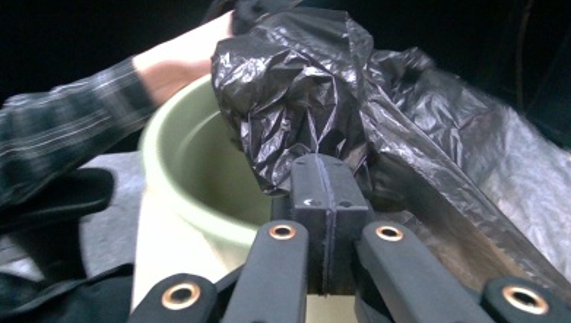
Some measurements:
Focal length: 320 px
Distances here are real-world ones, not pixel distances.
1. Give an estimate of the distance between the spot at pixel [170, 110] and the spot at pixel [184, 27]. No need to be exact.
~40 inches.
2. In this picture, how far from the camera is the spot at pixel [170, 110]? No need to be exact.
~8 inches.
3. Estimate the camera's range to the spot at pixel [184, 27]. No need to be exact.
~43 inches.
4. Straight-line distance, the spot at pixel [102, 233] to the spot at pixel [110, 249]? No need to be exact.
~4 inches.
